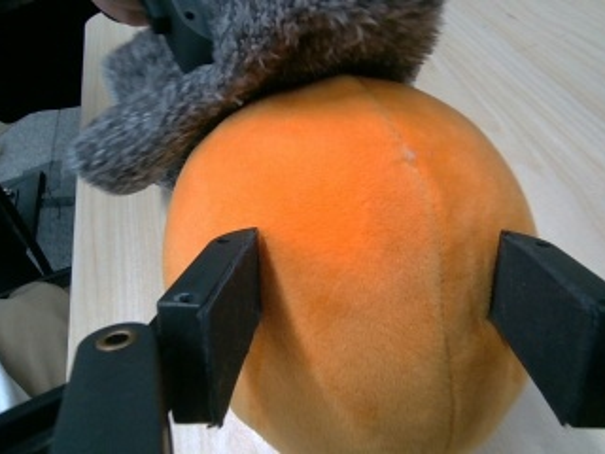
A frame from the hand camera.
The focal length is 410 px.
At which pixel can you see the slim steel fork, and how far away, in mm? Not in frame.
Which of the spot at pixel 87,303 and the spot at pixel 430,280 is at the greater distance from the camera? The spot at pixel 87,303.
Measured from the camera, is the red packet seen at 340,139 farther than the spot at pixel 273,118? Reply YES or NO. Not in view.
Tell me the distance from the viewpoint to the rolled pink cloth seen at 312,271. Rolled pink cloth not visible.
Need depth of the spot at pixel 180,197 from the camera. 116 mm.
